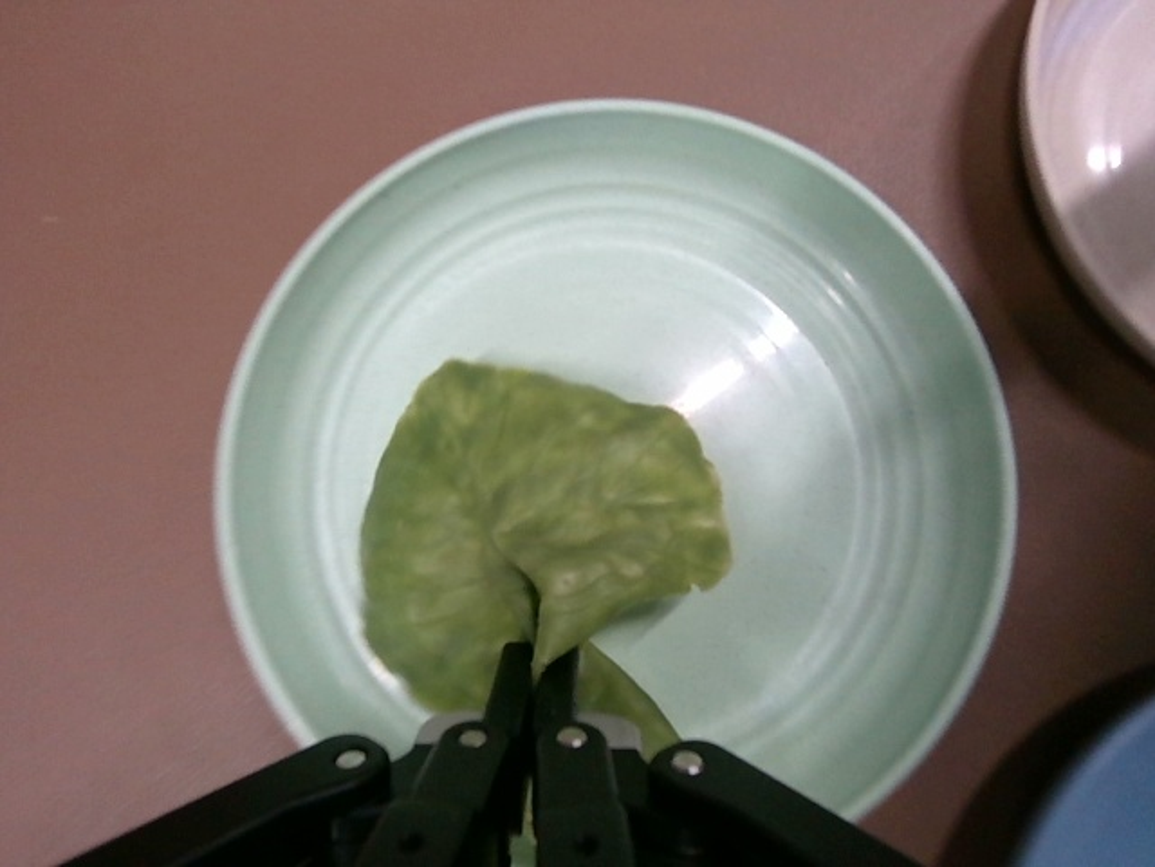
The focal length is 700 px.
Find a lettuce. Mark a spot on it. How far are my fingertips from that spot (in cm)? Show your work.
Where the fingertips would meet: pixel (539, 706), depth ≈ 16.4 cm
Lettuce: pixel (533, 535), depth ≈ 15.9 cm
Ahead = object depth − fingertip depth = 15.9 − 16.4 = -0.5 cm
Right of the fingertips ≈ -0.1 cm
Down from the fingertips ≈ -4.1 cm
Total distance = √(ahead² + right² + down²) = √((-0.5)² + (-0.1)² + (-4.1)²) = 4.1 cm
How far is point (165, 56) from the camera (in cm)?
21.8
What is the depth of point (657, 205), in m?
0.200
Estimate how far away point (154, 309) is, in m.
0.206
